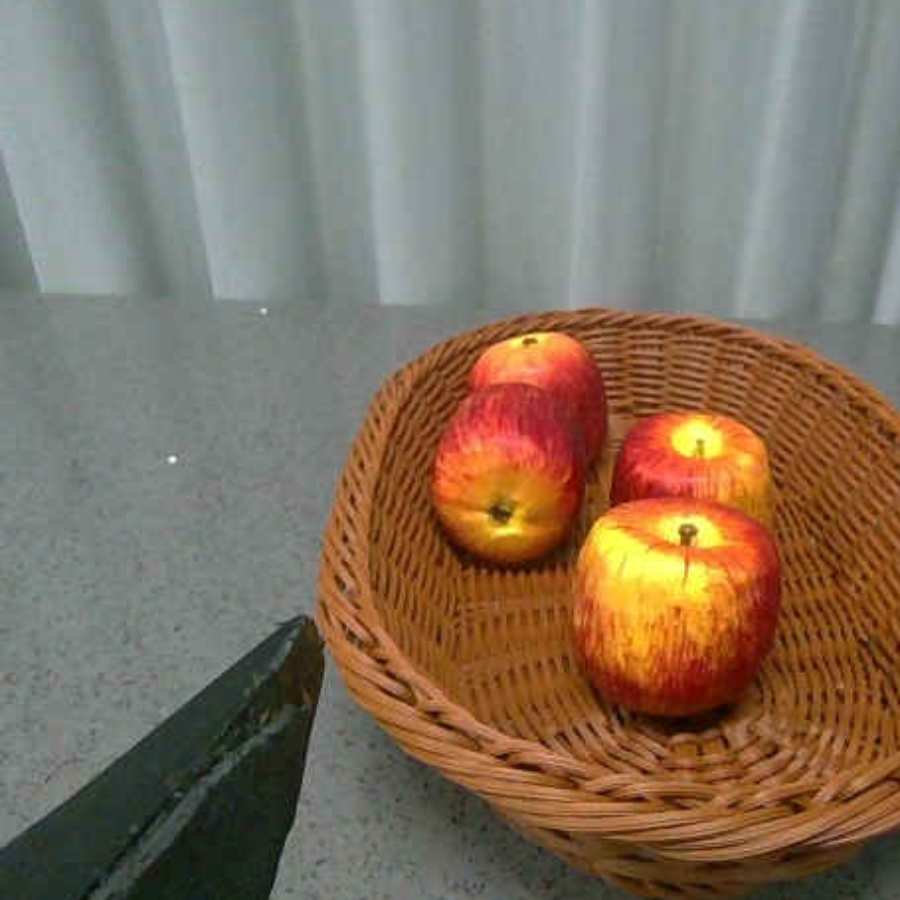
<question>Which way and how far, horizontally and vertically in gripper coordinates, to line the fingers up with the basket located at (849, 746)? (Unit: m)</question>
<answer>Right: 0.084 metres; down: 0.142 metres.</answer>
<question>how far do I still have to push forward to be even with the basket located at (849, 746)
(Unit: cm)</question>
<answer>10.1 centimetres.</answer>
